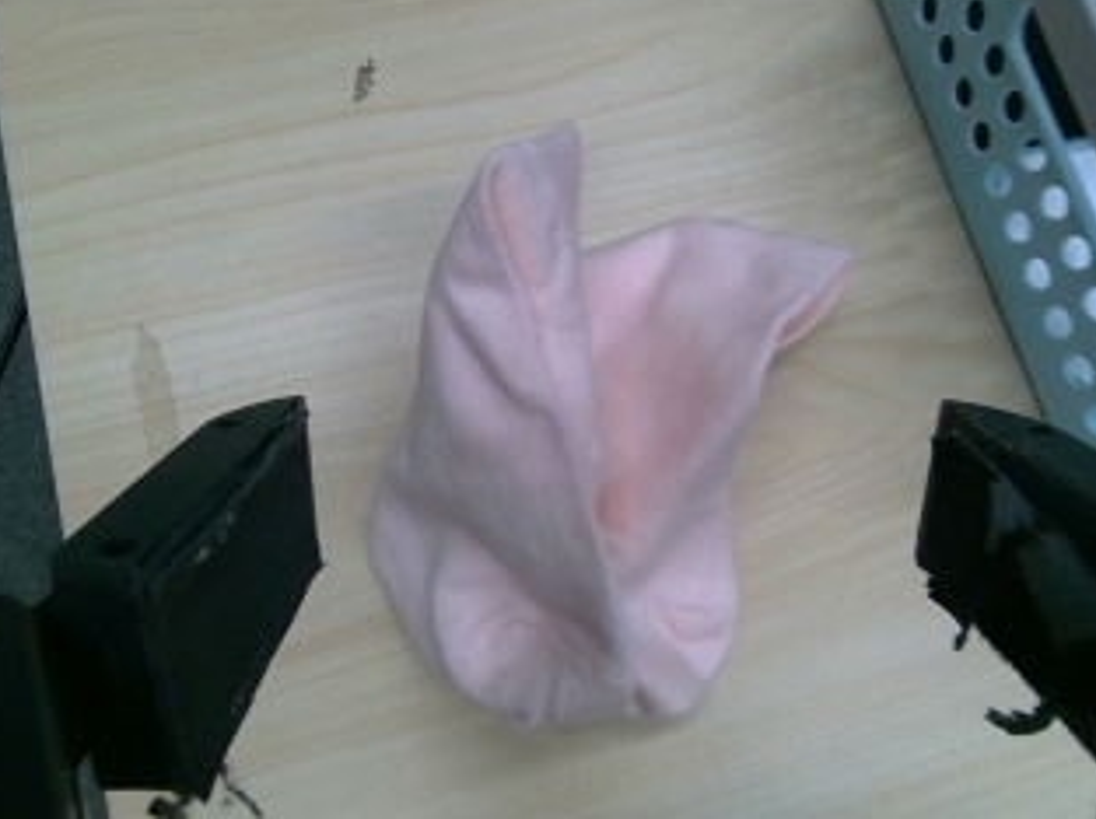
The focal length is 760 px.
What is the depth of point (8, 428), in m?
0.830
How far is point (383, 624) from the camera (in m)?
0.209
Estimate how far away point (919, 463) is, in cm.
22.8
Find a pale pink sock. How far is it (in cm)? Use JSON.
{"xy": [558, 551], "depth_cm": 16.7}
